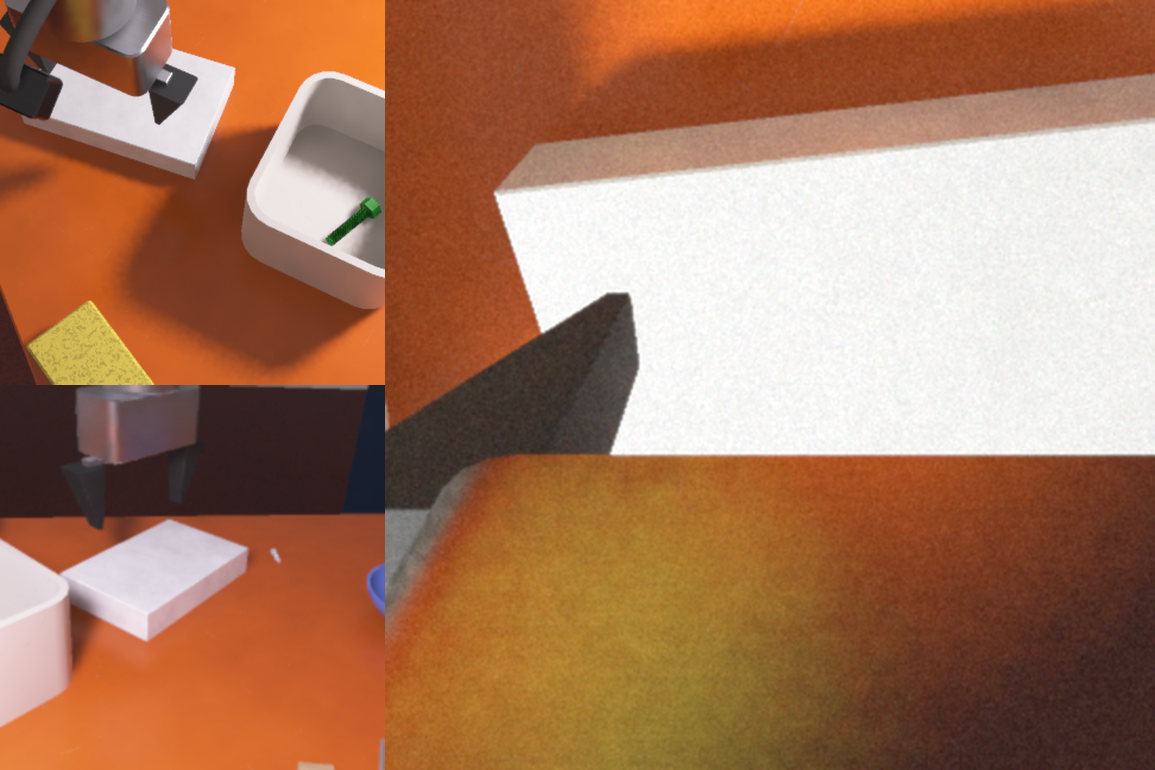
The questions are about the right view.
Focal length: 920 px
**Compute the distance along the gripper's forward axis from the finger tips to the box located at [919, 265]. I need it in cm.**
The box located at [919, 265] is 4 centimetres ahead.

